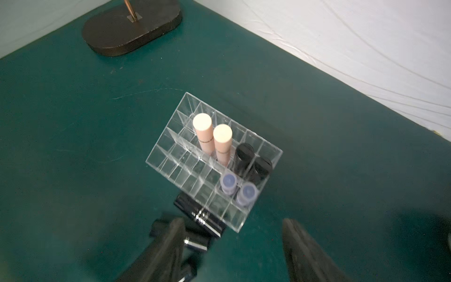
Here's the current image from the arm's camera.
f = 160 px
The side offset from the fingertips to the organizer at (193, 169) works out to 60 mm to the left.
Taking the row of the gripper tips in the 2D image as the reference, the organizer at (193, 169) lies above it.
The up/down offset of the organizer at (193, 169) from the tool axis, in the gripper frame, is 67 mm down.
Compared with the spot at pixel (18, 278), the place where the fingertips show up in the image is higher.
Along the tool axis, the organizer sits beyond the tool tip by 141 mm.
